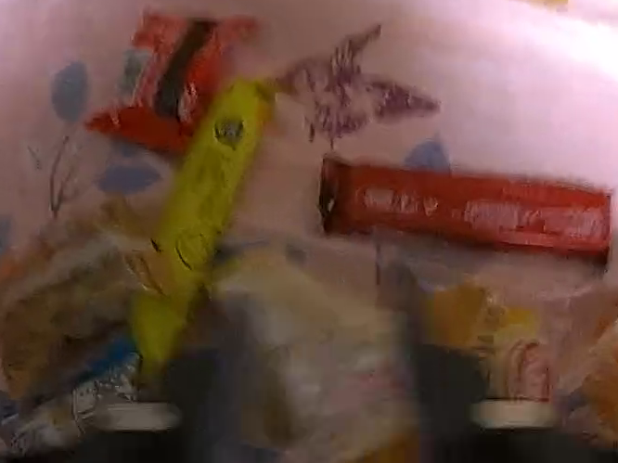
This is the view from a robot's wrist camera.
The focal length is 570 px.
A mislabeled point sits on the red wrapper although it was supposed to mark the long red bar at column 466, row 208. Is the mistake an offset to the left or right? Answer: left
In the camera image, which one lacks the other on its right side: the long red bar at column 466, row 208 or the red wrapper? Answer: the long red bar
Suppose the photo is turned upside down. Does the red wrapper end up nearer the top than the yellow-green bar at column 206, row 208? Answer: no
